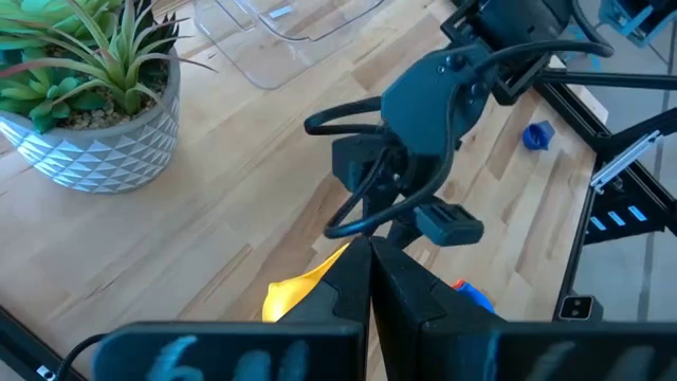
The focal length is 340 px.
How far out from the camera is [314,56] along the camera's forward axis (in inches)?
20.01

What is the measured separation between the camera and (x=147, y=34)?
0.230 meters

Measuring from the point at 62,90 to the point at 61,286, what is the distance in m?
0.176

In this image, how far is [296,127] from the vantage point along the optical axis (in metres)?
0.453

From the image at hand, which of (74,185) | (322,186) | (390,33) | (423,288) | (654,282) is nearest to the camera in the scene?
(423,288)

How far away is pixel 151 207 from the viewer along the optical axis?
34.6 centimetres

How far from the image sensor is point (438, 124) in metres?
0.229

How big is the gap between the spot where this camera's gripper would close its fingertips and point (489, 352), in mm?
71

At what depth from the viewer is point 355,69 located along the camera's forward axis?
1.758 ft

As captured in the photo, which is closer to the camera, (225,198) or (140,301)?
(140,301)

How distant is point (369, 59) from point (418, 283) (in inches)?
21.17

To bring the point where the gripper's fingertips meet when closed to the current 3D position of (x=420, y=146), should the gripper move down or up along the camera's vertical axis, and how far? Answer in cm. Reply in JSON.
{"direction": "up", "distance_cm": 5.2}

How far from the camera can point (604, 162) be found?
75.6 centimetres

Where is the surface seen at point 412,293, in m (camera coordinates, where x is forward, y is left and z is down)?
(0.069, -0.014, 0.020)

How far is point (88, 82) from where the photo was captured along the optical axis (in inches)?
8.81

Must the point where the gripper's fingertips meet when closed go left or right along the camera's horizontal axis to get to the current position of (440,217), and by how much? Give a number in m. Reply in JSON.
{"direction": "right", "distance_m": 0.073}

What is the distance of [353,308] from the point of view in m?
0.062

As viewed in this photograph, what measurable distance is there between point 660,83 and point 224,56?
2.483 ft

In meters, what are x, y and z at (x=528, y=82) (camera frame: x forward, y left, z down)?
(0.260, -0.143, -0.085)

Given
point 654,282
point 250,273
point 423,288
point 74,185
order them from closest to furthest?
1. point 423,288
2. point 74,185
3. point 250,273
4. point 654,282

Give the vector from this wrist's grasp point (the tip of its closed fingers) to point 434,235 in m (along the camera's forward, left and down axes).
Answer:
(0.170, -0.066, 0.015)

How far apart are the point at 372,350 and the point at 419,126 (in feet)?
0.902

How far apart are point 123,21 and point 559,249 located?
67.0 cm

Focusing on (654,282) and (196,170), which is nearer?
(196,170)

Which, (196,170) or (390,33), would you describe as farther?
(390,33)

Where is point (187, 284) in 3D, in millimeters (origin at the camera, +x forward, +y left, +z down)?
(335, 151, 89)

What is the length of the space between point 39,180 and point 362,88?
40.6 cm
